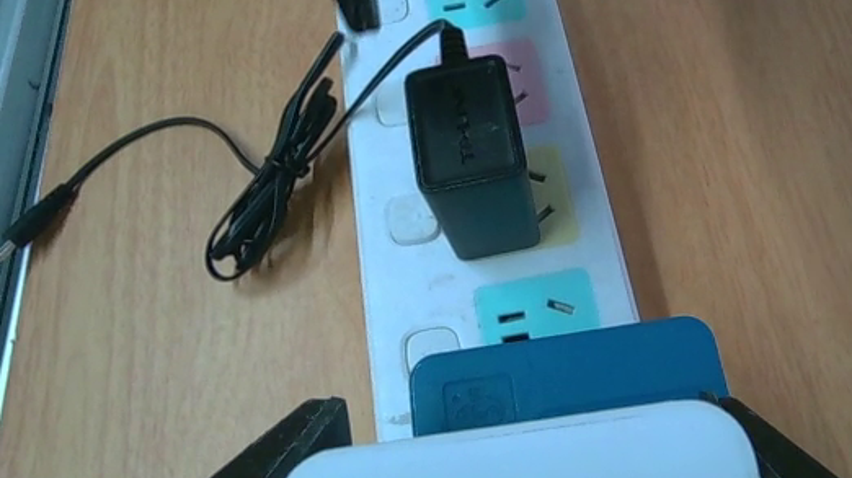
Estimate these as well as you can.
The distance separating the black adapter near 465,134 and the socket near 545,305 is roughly 59 millimetres.
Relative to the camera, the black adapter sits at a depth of 151 millimetres.
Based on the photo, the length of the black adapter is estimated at 63 millimetres.
